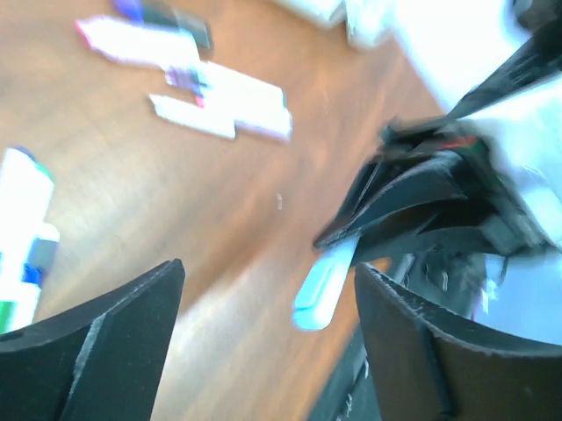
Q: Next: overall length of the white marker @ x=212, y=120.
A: 8.0 cm or so.
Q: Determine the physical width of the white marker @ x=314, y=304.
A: 2.3 cm
